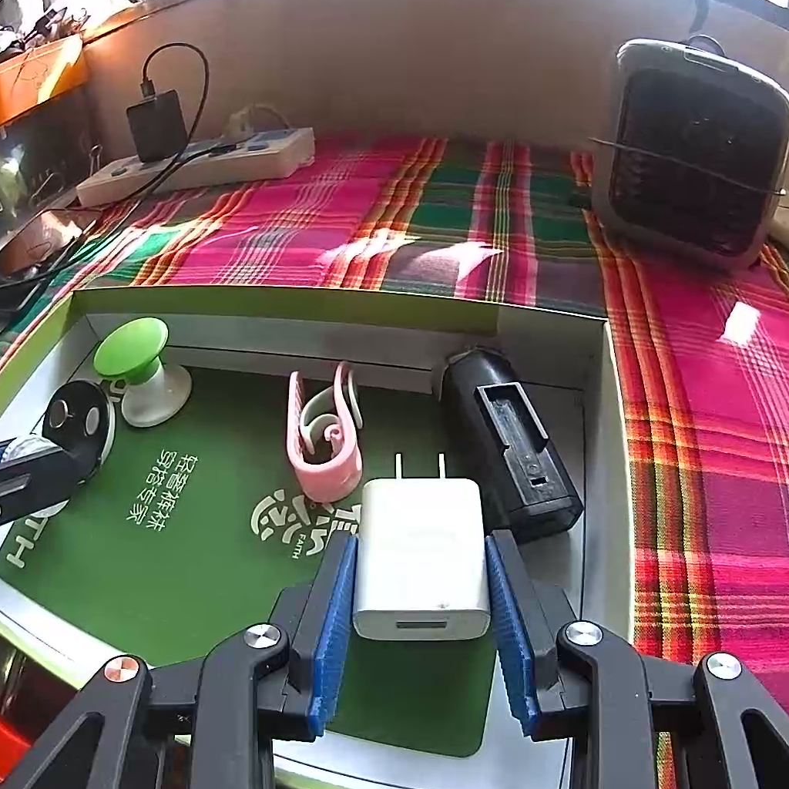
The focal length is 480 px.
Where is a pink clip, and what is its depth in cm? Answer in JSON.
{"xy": [331, 414], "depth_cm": 15.3}
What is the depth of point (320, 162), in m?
0.37
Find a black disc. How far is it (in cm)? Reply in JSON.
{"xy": [78, 418], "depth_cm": 14.7}
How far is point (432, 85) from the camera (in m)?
0.37
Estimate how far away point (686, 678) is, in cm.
6.7
